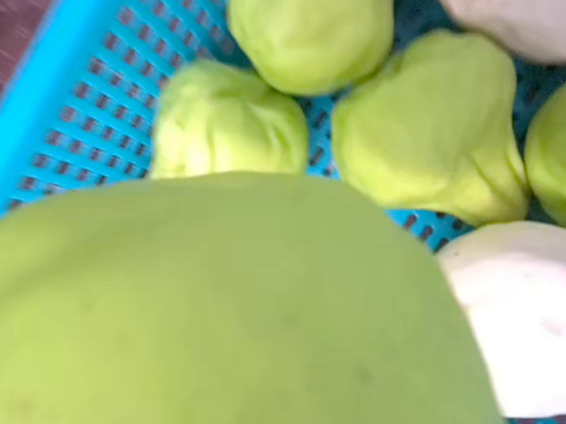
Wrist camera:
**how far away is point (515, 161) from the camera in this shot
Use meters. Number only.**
0.234

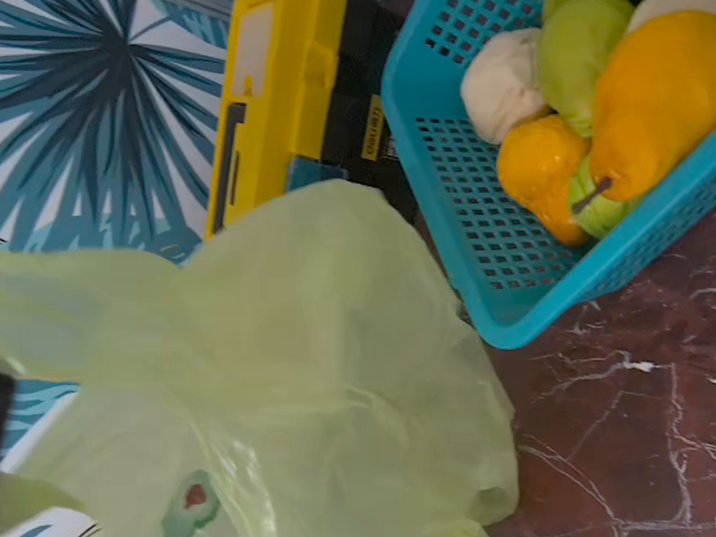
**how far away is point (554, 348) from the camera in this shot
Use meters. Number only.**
0.422

